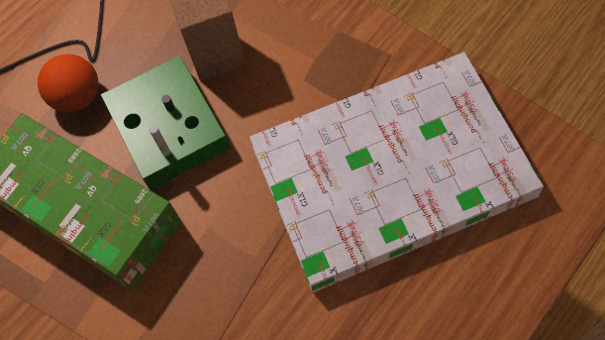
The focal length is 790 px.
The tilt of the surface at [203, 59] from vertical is 0°.
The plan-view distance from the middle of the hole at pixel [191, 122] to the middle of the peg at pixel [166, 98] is 29mm.
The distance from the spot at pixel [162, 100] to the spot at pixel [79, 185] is 118mm.
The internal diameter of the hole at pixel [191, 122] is 15mm.
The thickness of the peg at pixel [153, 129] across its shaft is 9mm.
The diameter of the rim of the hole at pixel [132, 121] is 18mm.
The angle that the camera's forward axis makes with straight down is 23°.
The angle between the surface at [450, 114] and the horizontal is 0°.
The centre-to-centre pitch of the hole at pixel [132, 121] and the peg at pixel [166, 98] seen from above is 41mm.
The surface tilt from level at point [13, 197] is 0°.
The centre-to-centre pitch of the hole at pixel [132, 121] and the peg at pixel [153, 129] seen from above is 53mm.
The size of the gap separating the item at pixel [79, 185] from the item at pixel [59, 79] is 26mm.
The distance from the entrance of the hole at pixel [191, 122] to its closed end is 16mm.
